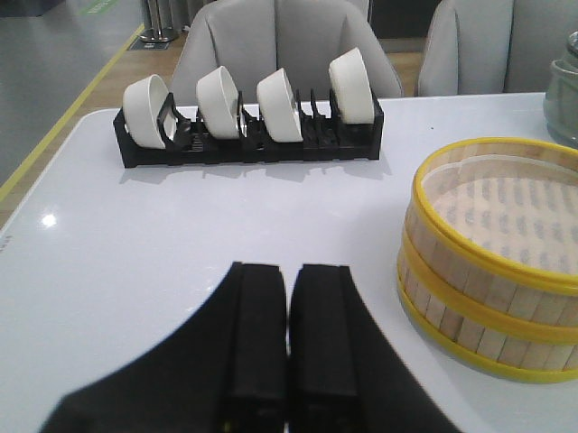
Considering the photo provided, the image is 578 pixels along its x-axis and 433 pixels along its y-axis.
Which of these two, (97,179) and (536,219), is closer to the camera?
(536,219)

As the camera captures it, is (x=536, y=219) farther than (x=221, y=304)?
Yes

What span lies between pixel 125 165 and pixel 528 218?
0.56 metres

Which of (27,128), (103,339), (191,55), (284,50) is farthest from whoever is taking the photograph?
(27,128)

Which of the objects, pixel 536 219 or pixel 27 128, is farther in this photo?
pixel 27 128

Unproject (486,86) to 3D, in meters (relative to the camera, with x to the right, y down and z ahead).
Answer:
(0.457, -0.256, 1.037)

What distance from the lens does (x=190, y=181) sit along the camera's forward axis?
66.4 centimetres

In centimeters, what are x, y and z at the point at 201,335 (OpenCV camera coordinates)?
(-1.7, 2.7, 8.7)

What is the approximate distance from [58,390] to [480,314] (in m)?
0.38

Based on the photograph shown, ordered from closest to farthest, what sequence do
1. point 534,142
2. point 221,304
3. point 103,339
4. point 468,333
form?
point 221,304 < point 468,333 < point 103,339 < point 534,142

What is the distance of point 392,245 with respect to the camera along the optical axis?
544mm

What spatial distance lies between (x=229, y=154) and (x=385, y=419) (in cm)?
64.1

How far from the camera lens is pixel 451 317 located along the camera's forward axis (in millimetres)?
403

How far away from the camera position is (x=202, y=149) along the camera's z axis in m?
0.69

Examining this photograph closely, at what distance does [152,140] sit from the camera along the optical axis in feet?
2.20

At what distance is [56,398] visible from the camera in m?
0.39

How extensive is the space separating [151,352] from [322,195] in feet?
1.83

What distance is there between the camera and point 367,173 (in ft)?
2.22

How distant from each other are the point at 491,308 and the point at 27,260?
50.8 centimetres

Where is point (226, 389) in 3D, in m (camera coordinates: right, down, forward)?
(-0.011, 0.032, 0.075)

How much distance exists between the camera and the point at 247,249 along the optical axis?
1.784 ft

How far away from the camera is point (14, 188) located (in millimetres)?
2038

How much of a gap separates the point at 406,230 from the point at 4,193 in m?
2.09
